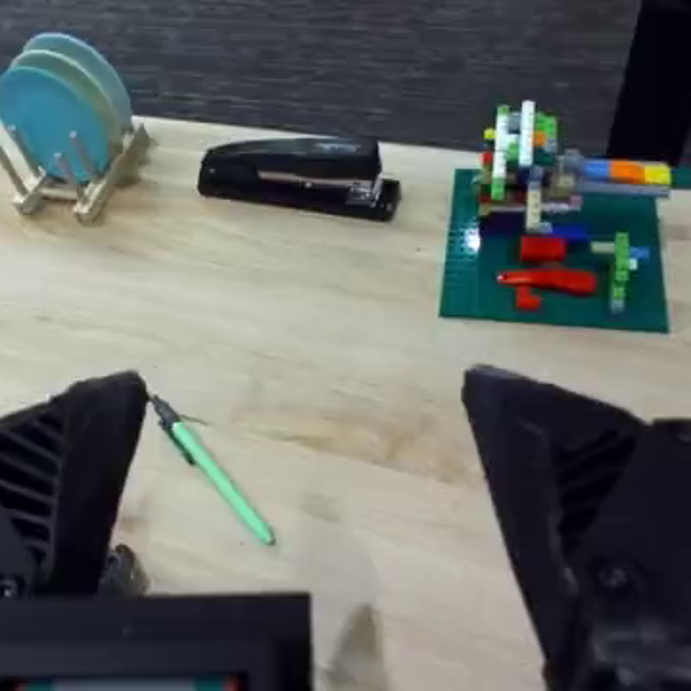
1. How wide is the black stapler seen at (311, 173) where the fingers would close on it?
Somewhere near 6.1 cm.
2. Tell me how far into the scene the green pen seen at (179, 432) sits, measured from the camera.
The camera is 49.9 cm from the green pen seen at (179, 432).
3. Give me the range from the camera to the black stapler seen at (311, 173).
About 59.0 cm.
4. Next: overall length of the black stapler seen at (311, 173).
My estimate is 17.3 cm.
